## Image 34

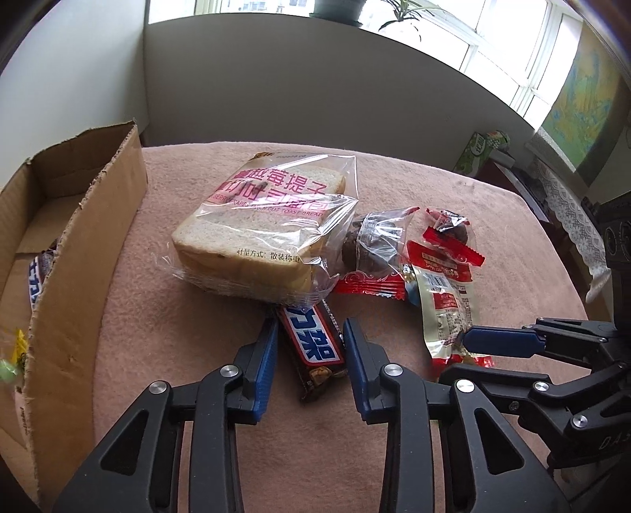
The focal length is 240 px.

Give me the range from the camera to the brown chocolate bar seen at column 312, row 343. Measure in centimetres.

11.6 centimeters

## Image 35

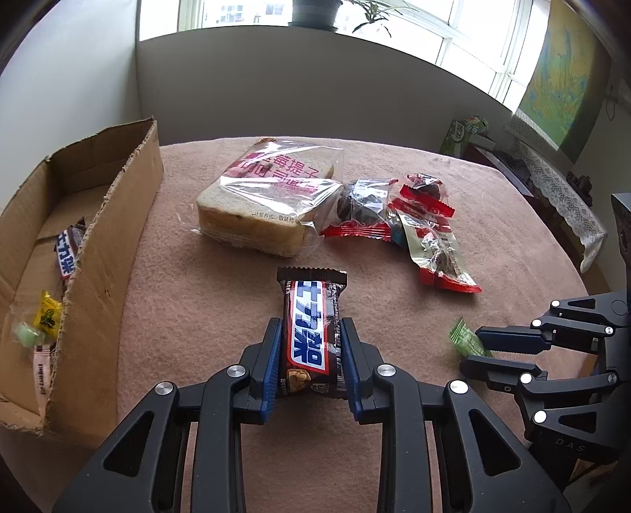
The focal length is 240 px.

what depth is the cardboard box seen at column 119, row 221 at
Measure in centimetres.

11.2 centimeters

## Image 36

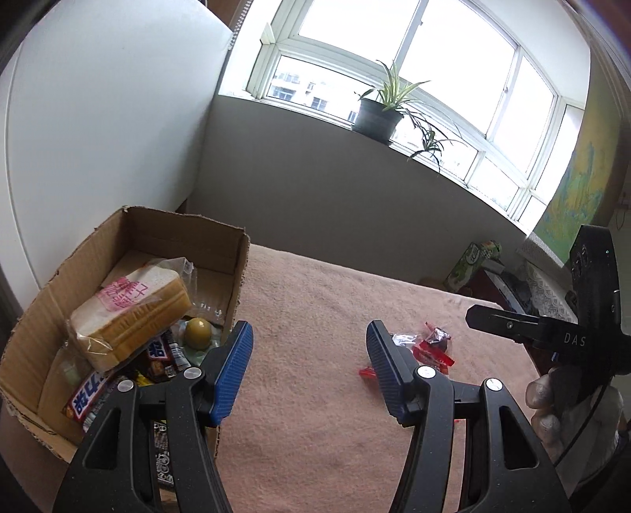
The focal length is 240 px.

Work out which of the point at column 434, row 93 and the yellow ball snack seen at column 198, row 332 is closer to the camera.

the yellow ball snack seen at column 198, row 332

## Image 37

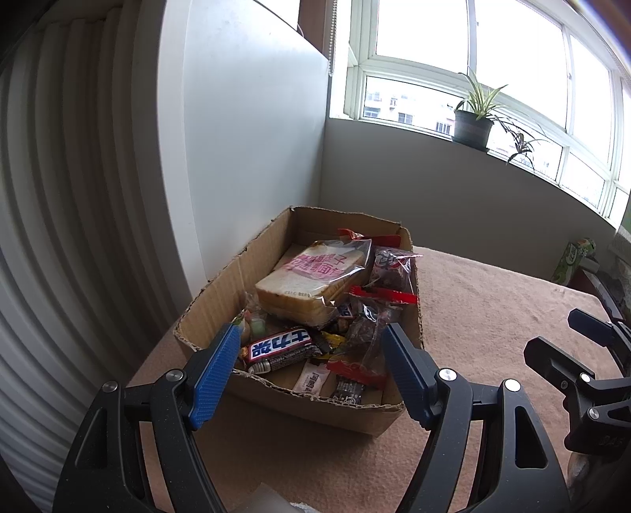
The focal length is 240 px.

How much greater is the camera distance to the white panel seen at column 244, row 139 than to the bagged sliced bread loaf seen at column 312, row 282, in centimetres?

8.9 centimeters

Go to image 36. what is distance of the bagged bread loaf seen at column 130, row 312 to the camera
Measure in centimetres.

13.3 centimeters

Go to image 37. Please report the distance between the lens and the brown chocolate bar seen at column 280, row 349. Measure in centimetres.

18.5 centimeters

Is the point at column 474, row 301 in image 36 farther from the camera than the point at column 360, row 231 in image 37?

yes

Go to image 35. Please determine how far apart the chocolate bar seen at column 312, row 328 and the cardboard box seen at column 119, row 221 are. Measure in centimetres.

13.0 centimeters

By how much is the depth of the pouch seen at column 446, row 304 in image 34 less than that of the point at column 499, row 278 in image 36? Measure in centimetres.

71.4 centimeters

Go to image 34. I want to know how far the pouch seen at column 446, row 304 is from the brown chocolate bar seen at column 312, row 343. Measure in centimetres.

9.6 centimeters

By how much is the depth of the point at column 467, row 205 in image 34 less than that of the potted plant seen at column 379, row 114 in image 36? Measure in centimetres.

35.4 centimeters

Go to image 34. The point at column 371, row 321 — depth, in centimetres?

14.6 centimeters

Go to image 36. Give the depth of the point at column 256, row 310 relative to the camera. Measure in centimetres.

26.3 centimeters

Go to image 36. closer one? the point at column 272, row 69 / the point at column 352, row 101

the point at column 272, row 69

